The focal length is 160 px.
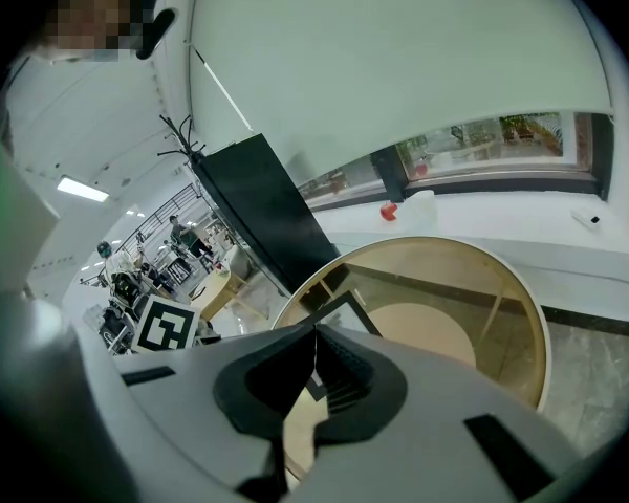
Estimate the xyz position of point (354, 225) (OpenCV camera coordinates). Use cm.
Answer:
(21.2, -13.5, 80.9)

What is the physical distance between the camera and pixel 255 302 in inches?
61.53

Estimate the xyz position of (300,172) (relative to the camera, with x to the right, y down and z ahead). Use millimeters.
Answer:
(-101, -550, 1031)

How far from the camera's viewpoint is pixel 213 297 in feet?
3.231

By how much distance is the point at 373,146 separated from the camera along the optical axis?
1.863 feet

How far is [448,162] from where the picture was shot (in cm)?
55.2

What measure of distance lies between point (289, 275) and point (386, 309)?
1.717ft

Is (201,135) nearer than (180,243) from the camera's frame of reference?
Yes

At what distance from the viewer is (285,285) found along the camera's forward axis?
872 mm

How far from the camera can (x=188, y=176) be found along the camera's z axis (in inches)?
205.81

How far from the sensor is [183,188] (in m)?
5.293

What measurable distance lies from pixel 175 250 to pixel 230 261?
11.979ft

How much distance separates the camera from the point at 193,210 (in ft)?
17.834

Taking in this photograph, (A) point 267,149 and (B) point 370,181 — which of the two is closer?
(A) point 267,149

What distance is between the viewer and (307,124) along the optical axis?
700 mm

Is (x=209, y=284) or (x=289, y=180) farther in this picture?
(x=209, y=284)

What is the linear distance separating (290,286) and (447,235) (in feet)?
2.526

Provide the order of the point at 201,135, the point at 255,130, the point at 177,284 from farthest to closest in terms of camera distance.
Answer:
1. the point at 177,284
2. the point at 201,135
3. the point at 255,130

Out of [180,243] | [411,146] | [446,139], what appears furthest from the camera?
[180,243]

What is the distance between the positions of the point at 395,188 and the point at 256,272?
203.0 centimetres

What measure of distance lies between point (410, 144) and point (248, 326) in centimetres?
174.1

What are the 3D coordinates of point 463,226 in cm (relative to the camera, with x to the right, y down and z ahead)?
(47.9, -7.8, 38.9)

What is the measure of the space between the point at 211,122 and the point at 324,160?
1711 mm
